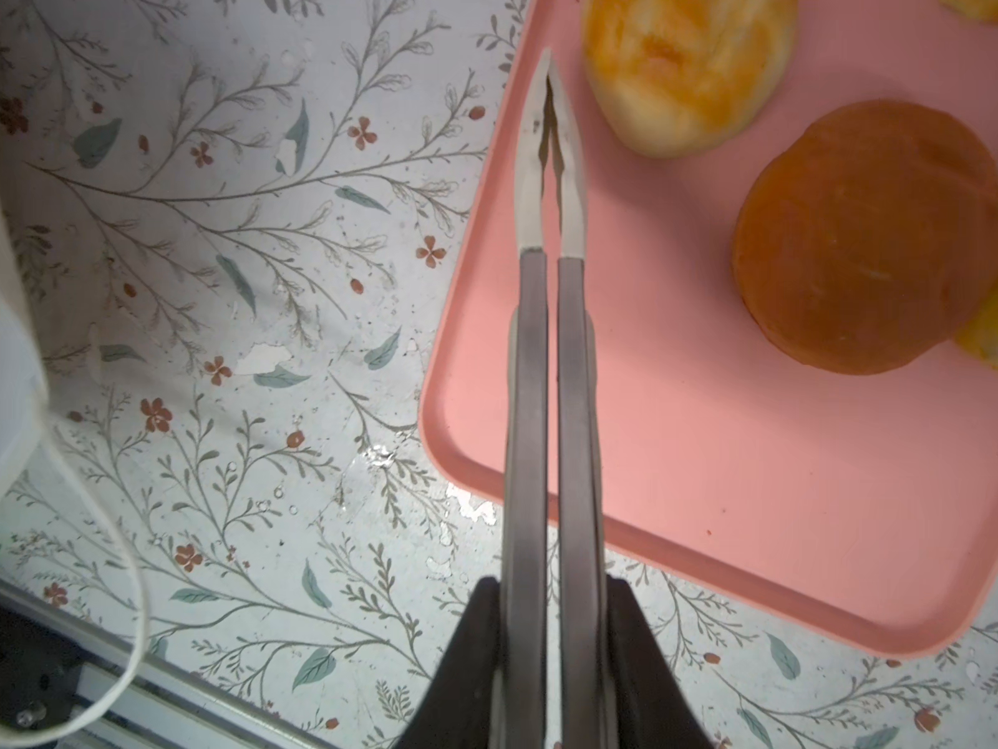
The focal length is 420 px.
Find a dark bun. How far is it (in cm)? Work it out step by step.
Pixel: (867, 237)
Endpoints: (788, 148), (957, 328)
Span in the image = √((957 - 788)² + (328 - 148)²) = 247 px
Actual span ≈ 8.6 cm
Depth = focal length × actual span / span in the image = 420 × 8.6 / 247 = 14.6 cm
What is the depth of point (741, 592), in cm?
19.8
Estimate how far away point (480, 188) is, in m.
0.19
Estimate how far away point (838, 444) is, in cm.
19.5
